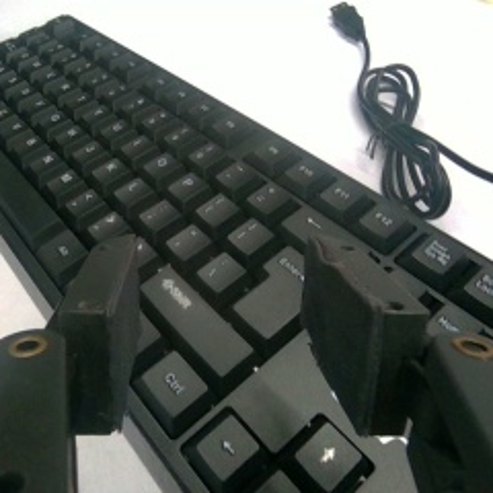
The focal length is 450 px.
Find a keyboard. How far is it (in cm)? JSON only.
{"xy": [99, 153], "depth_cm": 21.1}
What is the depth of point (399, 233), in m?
0.162
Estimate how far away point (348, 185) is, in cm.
17.9
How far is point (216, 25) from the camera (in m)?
0.331
